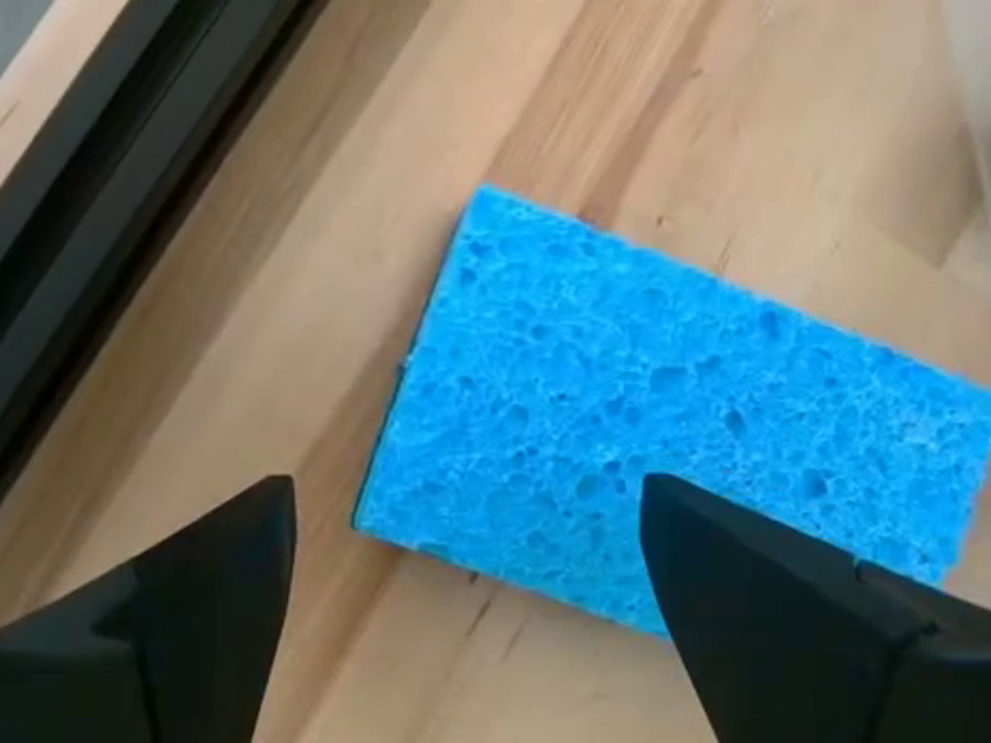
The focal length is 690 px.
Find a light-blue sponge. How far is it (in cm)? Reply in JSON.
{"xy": [603, 370], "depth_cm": 11.6}
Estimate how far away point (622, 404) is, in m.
0.116
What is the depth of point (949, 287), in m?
0.138
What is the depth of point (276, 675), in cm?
12.2
